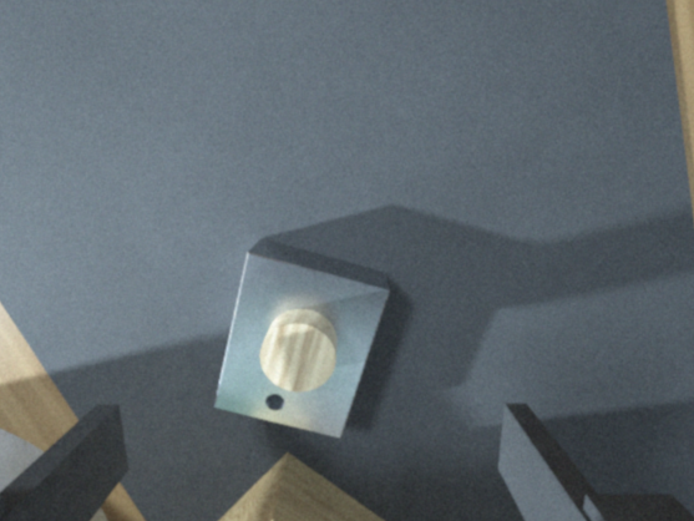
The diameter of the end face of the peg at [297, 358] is 24 mm.
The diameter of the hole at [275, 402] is 7 mm.
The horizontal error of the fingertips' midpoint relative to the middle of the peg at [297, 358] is 15 mm.
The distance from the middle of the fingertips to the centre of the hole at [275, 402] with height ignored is 21 mm.
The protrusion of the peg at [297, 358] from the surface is 13 mm.
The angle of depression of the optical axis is 75°.
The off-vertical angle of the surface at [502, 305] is 90°.
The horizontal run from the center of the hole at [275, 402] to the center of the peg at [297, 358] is 27 mm.
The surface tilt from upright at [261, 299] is 90°.
